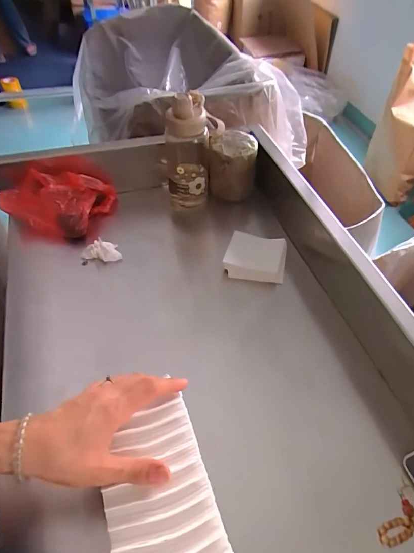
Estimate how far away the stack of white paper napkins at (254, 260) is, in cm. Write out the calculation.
Opposite edges: (225, 253), (285, 261)
Physical size: about 11.2 cm
Size in pixels = sqrt((285 - 225)^2 + (261 - 253)^2) = 61 px
Focal length: about 360 px
Distance = focal length * physical size / size in pixels = 360 * 11.2 / 61 = 66.1 cm
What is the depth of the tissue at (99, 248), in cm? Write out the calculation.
Opposite edges: (81, 253), (122, 258)
Physical size: about 7.3 cm
Size in pixels = sqrt((122 - 81)^2 + (258 - 253)^2) = 41 px
Distance = focal length * physical size / size in pixels = 360 * 7.3 / 41 = 64.1 cm
